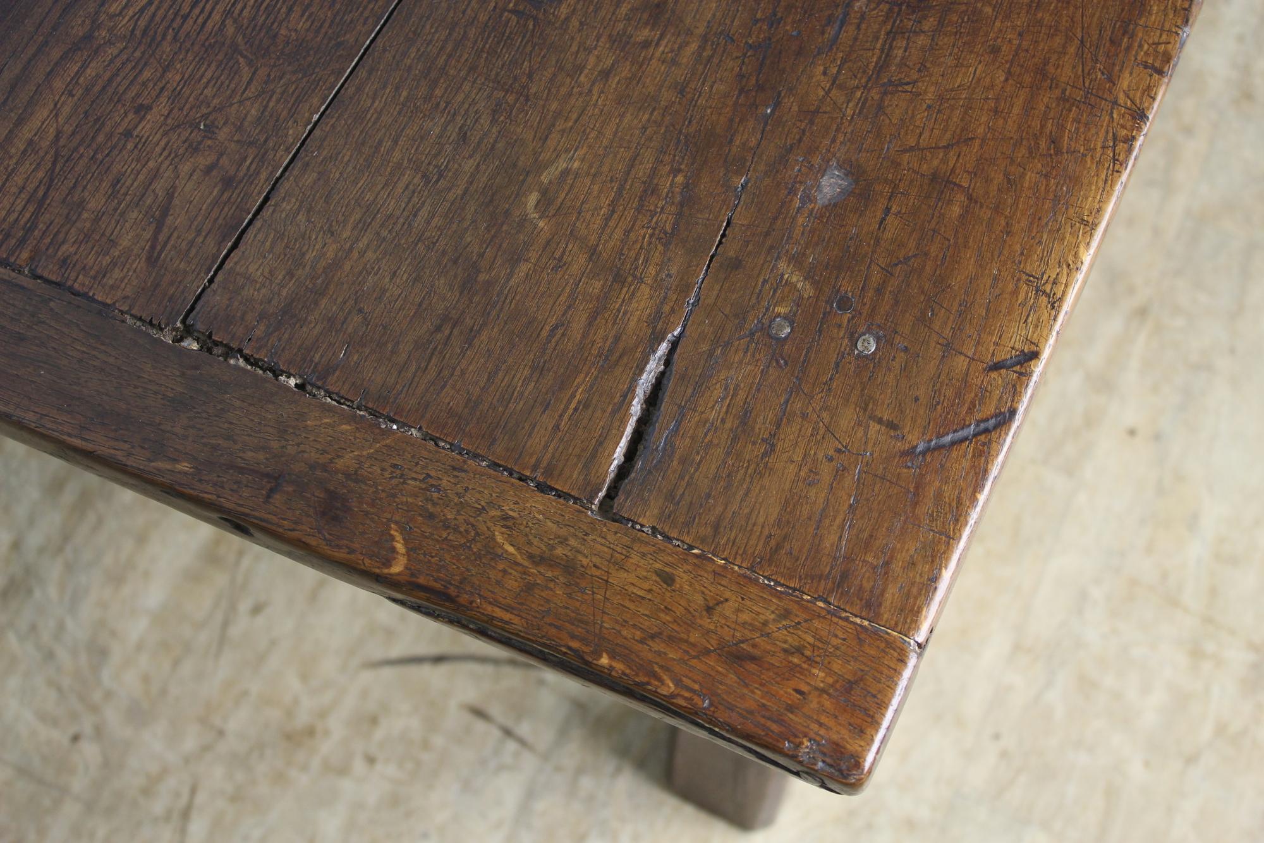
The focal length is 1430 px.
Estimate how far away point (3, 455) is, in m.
1.053
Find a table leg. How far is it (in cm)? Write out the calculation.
Pixel: (724, 781)
Edge pixels: (671, 753), (777, 807)
Apparent span = sqrt((777 - 671)^2 + (807 - 753)^2) = 119 px
Actual span: about 7.5 cm
Depth = focal length * actual span / apparent span = 1430 * 7.5 / 119 = 90.1 cm
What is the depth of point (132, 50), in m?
0.689
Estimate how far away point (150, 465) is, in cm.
62.4
